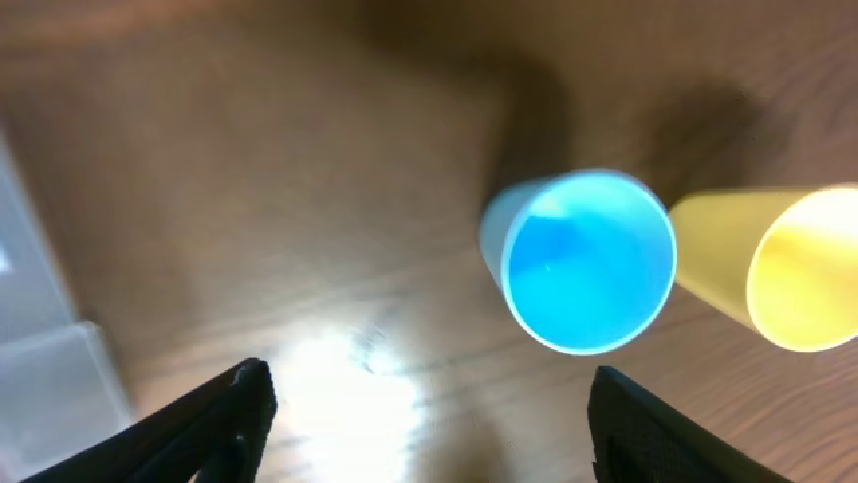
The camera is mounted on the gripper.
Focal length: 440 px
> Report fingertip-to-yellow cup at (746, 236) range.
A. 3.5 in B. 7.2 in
B.
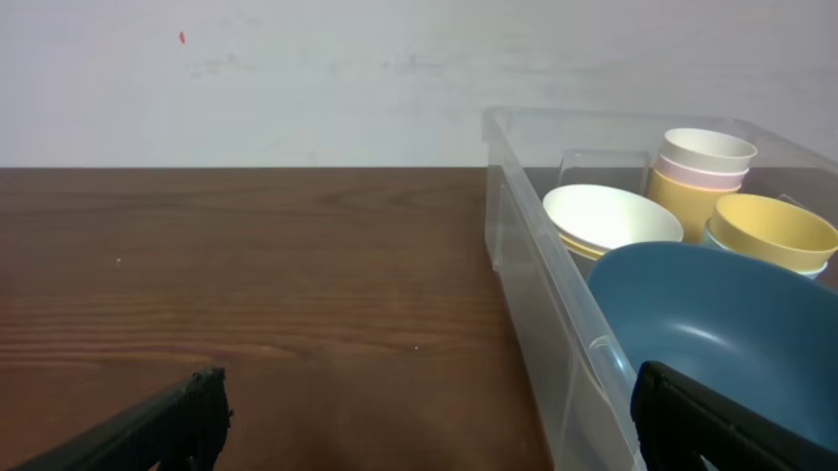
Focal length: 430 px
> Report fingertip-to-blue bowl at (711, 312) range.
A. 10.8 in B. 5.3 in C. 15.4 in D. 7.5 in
A.
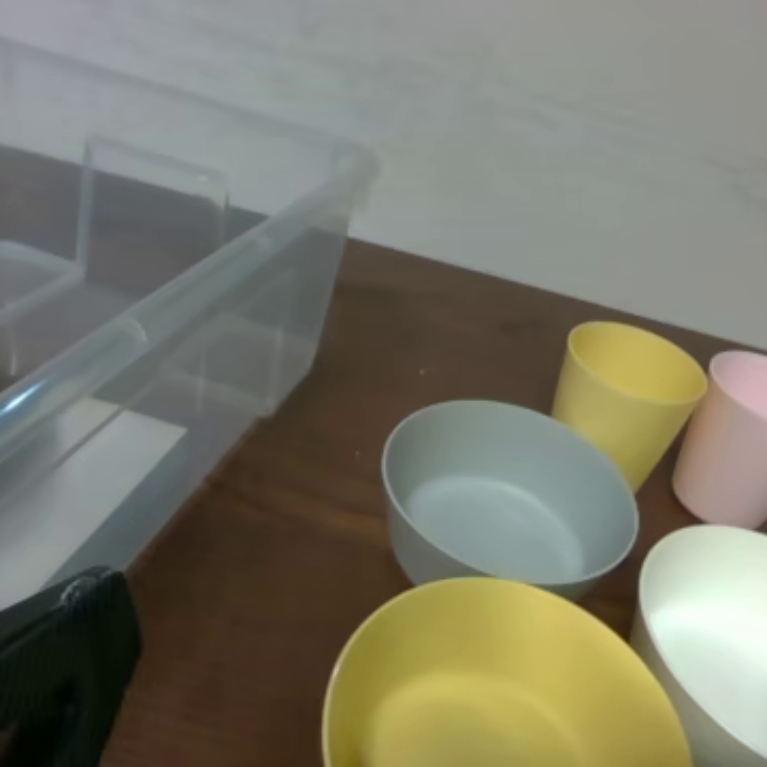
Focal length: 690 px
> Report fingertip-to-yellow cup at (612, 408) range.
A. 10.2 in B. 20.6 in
A.
